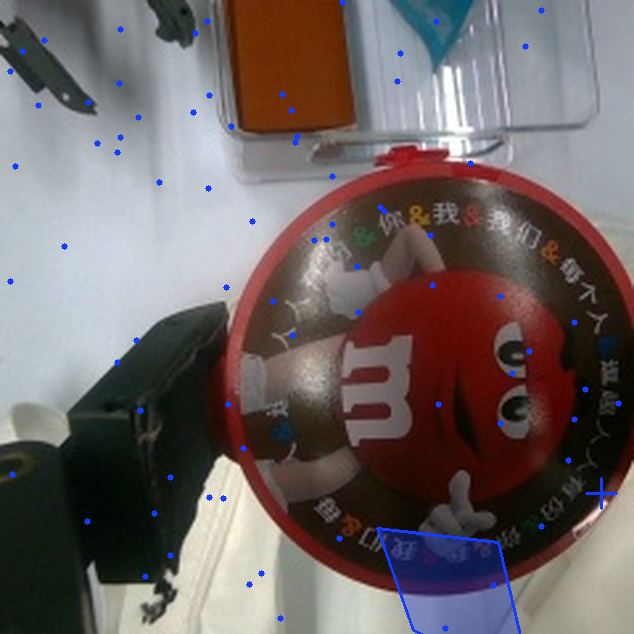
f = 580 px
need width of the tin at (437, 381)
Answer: 6.5 centimeters
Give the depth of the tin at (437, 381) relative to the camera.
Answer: 8.8 centimeters
